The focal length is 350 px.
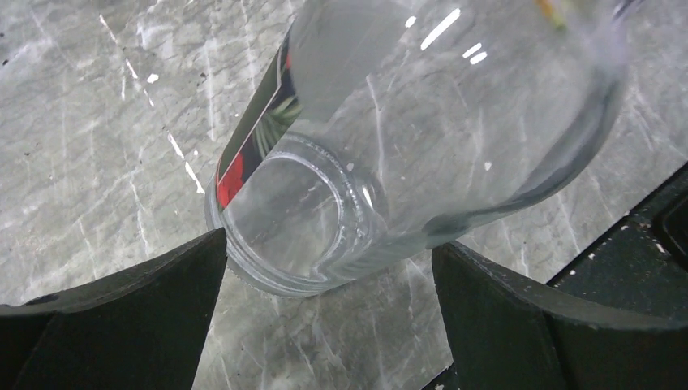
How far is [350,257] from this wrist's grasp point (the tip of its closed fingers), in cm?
6.7

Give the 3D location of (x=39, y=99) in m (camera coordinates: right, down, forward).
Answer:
(-0.188, -0.061, 0.215)

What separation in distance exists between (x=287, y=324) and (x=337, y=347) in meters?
0.03

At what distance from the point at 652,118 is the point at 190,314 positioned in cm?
37.1

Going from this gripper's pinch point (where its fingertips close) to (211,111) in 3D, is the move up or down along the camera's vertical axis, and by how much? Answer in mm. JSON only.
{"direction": "up", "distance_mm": 74}

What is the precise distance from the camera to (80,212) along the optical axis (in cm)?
20.0

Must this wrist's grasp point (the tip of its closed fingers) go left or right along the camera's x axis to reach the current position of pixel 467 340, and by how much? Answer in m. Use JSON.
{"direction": "right", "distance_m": 0.045}

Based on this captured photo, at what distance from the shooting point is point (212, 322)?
0.639 ft

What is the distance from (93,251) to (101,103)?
0.09 m

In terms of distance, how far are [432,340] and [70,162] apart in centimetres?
24.2

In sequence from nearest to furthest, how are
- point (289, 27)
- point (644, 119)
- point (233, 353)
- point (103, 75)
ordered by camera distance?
point (233, 353) → point (103, 75) → point (289, 27) → point (644, 119)

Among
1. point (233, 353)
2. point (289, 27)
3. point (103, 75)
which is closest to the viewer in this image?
point (233, 353)

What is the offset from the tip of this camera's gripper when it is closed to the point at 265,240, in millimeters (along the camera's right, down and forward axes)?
(-39, 8, 57)

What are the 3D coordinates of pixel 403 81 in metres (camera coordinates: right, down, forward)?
(0.046, -0.087, 0.263)

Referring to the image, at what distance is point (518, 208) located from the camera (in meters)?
0.25

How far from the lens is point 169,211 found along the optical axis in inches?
8.20

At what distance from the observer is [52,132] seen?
21.1 centimetres

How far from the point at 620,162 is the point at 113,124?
1.198ft

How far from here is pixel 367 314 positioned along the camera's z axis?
0.21 meters

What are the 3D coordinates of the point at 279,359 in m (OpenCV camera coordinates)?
(-0.036, 0.091, 0.195)

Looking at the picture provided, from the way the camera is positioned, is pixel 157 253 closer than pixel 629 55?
Yes

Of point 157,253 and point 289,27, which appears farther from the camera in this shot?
point 289,27

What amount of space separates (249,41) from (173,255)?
19.0 cm

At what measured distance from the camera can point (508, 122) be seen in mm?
267

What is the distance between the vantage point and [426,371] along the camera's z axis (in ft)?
0.67

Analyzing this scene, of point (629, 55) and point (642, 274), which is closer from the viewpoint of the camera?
point (642, 274)

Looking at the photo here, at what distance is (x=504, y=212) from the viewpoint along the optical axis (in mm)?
244
